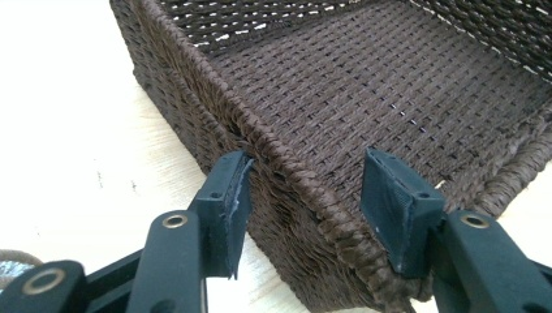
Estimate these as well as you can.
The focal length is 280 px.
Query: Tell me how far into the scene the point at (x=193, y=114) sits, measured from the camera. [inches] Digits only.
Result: 7
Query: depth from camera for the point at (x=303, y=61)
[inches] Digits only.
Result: 12
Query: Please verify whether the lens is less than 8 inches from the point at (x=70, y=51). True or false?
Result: false
